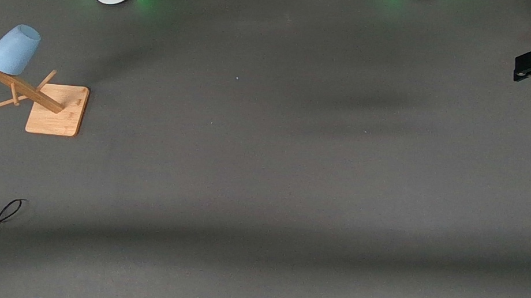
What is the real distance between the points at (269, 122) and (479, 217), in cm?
60.7
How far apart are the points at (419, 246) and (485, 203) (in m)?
0.21
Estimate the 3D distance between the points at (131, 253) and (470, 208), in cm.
89.6
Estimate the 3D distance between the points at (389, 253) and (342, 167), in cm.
24.5
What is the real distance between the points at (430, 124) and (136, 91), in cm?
87.2
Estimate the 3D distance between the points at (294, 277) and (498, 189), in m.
0.59
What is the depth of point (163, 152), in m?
1.08
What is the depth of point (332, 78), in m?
1.14
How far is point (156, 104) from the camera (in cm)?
113.2
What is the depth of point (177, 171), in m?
1.06
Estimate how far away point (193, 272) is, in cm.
96.9
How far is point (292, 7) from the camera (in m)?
1.22
